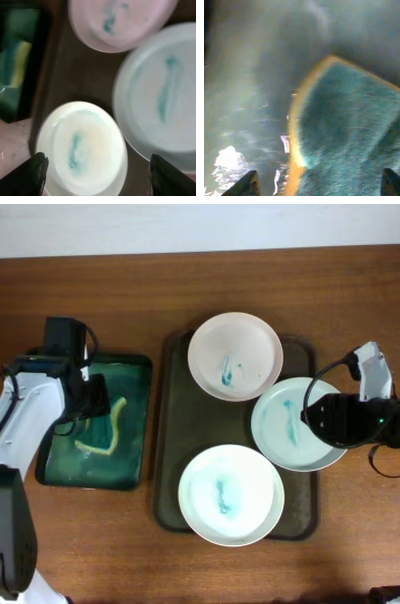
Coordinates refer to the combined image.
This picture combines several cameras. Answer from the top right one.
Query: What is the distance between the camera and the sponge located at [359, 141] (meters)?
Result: 0.140 m
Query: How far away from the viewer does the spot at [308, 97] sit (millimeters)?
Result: 139 mm
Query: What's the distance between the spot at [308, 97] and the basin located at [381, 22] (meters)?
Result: 0.058 m
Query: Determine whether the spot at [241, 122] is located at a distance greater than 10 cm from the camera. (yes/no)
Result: Yes
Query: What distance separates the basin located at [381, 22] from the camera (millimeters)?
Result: 132 mm
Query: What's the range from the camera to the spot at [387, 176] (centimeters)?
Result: 8.4 cm
